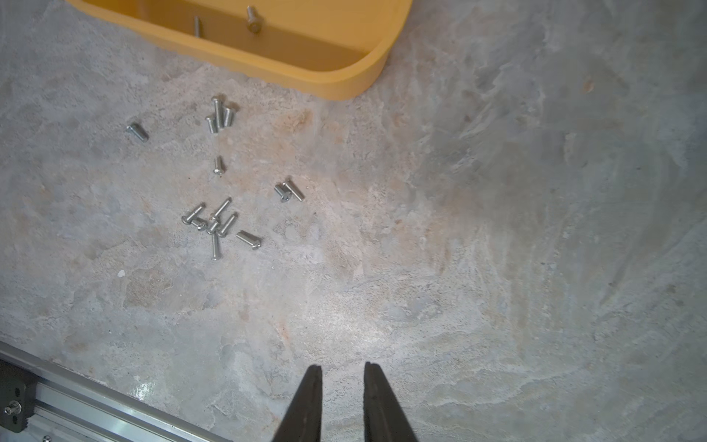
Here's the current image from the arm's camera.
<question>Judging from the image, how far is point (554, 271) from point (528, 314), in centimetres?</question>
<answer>4.0 centimetres.</answer>
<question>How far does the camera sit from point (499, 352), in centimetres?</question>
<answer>22.3 centimetres.</answer>
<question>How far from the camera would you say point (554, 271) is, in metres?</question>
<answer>0.208 metres.</answer>
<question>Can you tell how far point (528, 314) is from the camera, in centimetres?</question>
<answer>21.6 centimetres.</answer>
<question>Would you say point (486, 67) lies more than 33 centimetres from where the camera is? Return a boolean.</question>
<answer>False</answer>
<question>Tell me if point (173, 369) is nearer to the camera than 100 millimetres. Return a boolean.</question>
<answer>False</answer>
